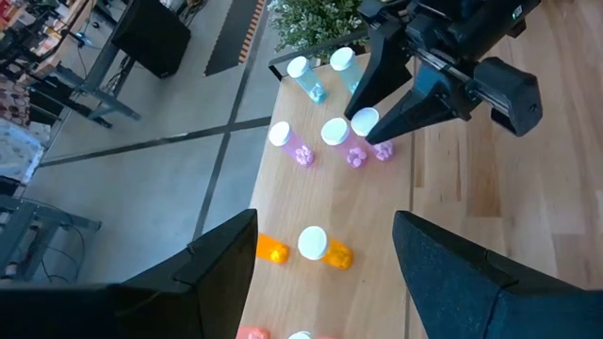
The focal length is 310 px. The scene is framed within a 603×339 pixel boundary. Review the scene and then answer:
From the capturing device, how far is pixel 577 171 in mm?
346

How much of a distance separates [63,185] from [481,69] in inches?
162.26

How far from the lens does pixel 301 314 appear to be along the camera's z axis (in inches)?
11.35

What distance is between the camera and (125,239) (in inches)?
89.76

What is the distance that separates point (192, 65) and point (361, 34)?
3.024 meters

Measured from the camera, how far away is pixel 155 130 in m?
2.846

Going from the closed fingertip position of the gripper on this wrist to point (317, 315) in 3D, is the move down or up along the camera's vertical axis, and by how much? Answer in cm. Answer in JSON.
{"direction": "down", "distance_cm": 11.3}

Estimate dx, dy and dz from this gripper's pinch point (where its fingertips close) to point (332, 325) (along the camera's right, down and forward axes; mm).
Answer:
(15, 117, 160)

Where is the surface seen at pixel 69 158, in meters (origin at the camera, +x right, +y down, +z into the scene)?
(-2.760, -0.160, 3.560)

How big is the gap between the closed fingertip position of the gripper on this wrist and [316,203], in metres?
0.225

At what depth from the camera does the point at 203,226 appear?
1.917 meters

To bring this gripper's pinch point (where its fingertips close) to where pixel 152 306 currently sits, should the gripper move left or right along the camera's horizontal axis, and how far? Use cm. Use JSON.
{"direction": "left", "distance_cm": 3.1}

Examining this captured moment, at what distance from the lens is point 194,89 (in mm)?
2819

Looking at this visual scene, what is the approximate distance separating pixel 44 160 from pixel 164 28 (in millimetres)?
2434

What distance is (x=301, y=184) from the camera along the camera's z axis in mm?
356

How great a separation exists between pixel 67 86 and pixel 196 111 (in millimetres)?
1732

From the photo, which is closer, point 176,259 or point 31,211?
point 176,259

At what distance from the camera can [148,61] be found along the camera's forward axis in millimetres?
3106

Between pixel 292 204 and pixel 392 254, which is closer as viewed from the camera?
pixel 392 254

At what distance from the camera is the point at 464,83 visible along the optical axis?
8.96 inches

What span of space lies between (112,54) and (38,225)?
1.696 m

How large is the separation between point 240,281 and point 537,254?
376 millimetres

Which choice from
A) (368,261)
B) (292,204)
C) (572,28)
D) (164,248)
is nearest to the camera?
(368,261)

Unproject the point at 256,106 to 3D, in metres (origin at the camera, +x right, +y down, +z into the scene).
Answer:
(-0.337, -0.471, 2.200)

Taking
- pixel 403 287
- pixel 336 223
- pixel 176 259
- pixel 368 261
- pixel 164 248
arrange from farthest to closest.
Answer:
pixel 164 248, pixel 336 223, pixel 368 261, pixel 403 287, pixel 176 259

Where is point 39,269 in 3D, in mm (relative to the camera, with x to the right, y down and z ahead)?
(-2345, 866, 2679)
